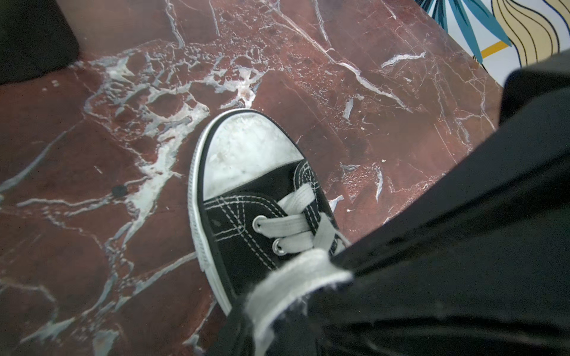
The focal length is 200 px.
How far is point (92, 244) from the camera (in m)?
0.12
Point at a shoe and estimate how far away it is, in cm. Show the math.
Pixel: (260, 211)
Opposite edges: (191, 232), (310, 166)
Apparent size = sqrt((310 - 191)^2 + (232 - 166)^2) = 136 px
True size: about 8.2 cm
Distance = focal length * true size / apparent size = 200 * 8.2 / 136 = 12.1 cm
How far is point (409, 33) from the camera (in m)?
0.35
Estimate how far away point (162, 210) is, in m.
0.14
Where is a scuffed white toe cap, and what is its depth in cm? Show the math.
Pixel: (250, 147)
Opposite edges: (227, 118), (253, 179)
Apparent size = sqrt((253 - 227)^2 + (179 - 118)^2) = 66 px
True size: about 4.2 cm
Distance = focal length * true size / apparent size = 200 * 4.2 / 66 = 12.7 cm
